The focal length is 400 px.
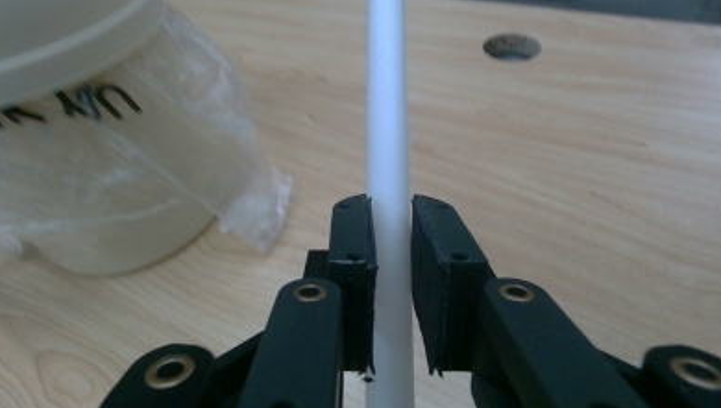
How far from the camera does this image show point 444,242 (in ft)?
0.265

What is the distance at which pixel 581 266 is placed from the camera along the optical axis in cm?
21.2

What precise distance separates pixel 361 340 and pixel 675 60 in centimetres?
36.9

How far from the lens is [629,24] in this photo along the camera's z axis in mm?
353

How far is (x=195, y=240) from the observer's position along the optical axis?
0.252 meters

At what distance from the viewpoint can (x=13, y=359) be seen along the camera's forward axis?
21.4 cm

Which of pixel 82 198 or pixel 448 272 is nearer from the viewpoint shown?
pixel 448 272

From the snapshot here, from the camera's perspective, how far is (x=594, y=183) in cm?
24.6

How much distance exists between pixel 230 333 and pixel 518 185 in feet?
0.625

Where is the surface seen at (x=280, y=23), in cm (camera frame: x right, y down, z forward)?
(-8.8, -19.7, 43.4)

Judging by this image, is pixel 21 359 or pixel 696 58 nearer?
pixel 21 359

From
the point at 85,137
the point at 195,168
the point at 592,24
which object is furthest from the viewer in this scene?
the point at 592,24

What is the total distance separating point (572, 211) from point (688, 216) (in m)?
0.060

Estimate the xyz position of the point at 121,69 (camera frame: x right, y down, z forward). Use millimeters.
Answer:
(-103, -58, 171)

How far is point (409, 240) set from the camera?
101 mm

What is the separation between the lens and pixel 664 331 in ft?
0.612

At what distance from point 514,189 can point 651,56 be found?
0.189m

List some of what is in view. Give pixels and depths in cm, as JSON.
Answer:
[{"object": "white straw", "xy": [389, 120], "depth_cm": 9.7}]
